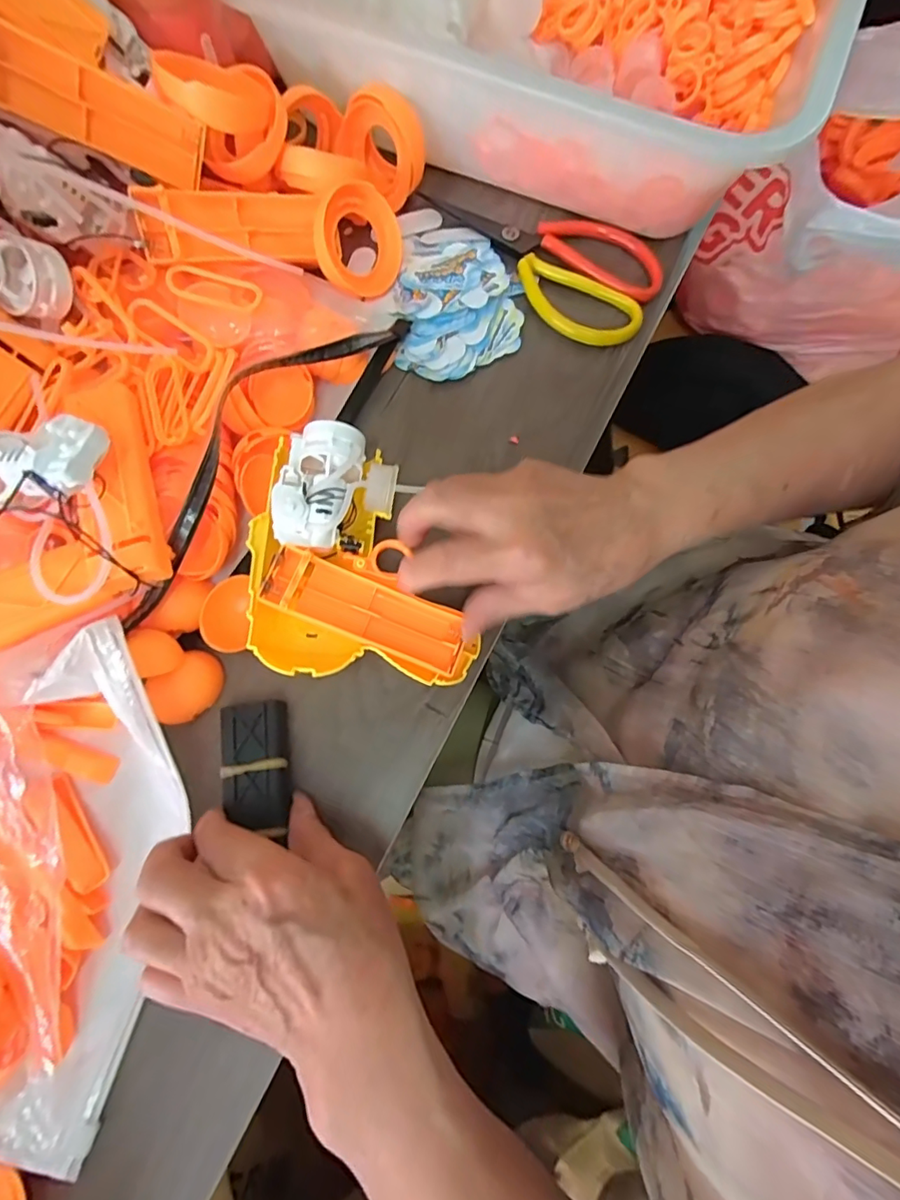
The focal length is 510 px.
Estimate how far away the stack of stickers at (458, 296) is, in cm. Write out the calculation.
Opposite edges: (458, 229), (458, 381)
Physical size ≈ 10.1 cm
Size in the image = 381 - 229 = 152 px
Depth = focal length · physical size / size in the image = 510 · 10.1 / 152 = 33.9 cm
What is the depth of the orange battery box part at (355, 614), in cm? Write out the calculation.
Opposite edges: (279, 549), (477, 650)
Physical size ≈ 12.1 cm
Size in the image = √((477 - 279)² + (650 - 549)²) = 222 px
Depth = focal length · physical size / size in the image = 510 · 12.1 / 222 = 27.8 cm
